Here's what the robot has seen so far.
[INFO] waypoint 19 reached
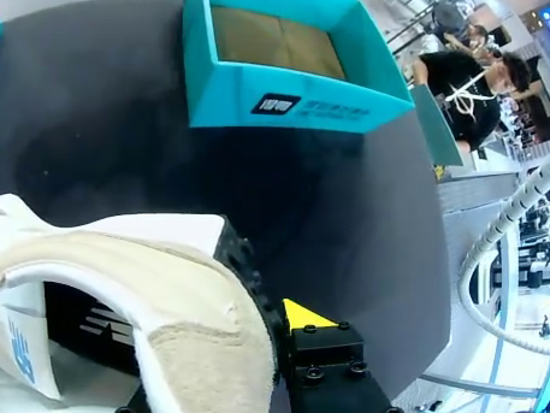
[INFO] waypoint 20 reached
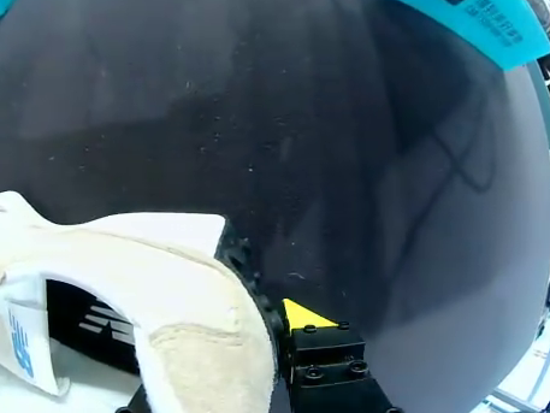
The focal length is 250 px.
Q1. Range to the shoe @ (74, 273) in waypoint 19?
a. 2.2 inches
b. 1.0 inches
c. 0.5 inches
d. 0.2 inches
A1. a

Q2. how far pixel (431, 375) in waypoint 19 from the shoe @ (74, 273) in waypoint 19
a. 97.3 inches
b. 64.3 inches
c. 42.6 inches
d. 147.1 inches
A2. b

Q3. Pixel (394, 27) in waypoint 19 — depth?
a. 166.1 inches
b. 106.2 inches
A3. b

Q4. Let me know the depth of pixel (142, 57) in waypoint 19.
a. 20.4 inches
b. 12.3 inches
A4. b

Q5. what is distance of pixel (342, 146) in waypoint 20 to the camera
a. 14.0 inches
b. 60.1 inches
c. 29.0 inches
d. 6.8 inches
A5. d

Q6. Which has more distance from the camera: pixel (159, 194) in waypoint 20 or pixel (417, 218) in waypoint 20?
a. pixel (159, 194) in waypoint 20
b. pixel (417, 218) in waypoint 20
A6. b

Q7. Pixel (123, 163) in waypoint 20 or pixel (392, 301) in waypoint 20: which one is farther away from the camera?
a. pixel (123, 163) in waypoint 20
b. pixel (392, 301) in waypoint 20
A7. b

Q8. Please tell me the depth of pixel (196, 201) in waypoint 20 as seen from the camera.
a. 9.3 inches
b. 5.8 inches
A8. b

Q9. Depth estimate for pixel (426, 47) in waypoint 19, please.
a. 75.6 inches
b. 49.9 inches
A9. a

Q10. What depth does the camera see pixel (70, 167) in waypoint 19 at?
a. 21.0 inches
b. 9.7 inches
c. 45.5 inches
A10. b

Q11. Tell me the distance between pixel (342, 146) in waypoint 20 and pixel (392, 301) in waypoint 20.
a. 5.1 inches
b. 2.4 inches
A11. a

